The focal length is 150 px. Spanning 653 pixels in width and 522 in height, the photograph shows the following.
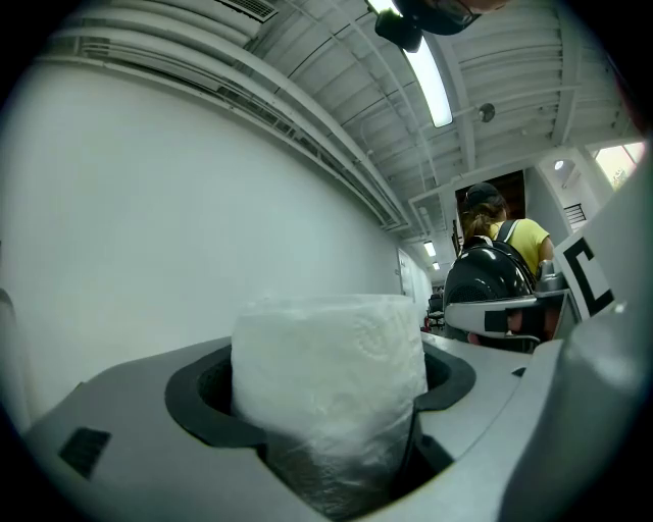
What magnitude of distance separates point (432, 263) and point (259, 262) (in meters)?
6.435

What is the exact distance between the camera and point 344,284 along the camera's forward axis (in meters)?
1.539

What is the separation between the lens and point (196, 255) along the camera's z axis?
2.160ft

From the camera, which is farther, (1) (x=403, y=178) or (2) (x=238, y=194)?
(1) (x=403, y=178)

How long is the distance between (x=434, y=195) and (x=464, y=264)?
8.994ft

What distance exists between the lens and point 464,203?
6.895 feet

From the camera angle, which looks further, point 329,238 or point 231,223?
point 329,238

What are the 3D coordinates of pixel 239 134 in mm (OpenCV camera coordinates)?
(-706, -1034, 953)

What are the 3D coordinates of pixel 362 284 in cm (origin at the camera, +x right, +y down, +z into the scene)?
(45.0, 30.5, 181.9)

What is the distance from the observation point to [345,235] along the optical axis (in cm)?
176.5

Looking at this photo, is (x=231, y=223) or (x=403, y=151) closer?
(x=231, y=223)

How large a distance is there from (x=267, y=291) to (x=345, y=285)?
33.19 inches

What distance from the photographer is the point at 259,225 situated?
38.57 inches

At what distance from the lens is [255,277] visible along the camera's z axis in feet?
2.901

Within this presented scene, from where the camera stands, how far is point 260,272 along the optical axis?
917mm

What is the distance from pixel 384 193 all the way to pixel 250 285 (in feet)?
6.590

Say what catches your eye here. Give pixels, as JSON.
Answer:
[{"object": "fresh white toilet paper roll", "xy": [327, 358]}]

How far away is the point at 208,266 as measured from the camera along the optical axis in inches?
27.44
